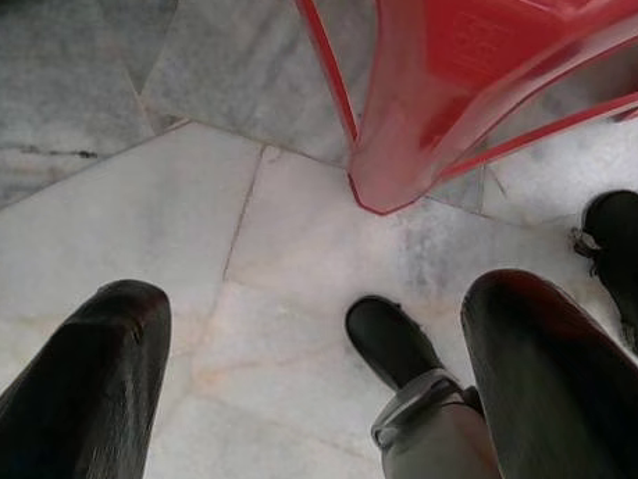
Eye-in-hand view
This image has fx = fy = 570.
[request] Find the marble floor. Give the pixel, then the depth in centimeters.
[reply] (110, 215), 64.5 centimeters
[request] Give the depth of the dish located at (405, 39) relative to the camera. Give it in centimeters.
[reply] no dish in view
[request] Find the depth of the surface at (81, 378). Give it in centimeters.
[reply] roughly 6.5 centimeters
